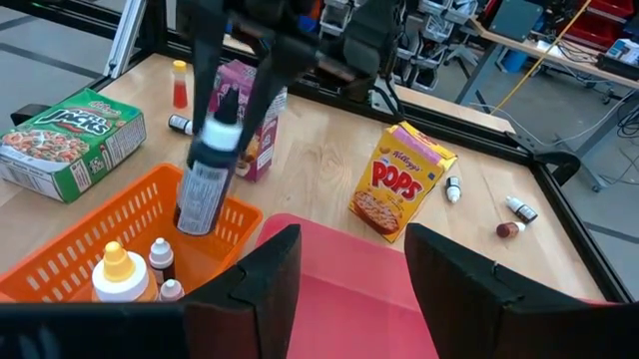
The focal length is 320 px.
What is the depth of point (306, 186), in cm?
41.8
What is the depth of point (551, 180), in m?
0.570
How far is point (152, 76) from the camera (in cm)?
50.9
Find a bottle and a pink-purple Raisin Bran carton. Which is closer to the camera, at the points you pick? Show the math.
Bottle: at (212, 160), depth ≈ 21.7 cm
Pink-purple Raisin Bran carton: at (236, 74), depth ≈ 33.2 cm
Depths: 21.7 < 33.2
Closer: bottle
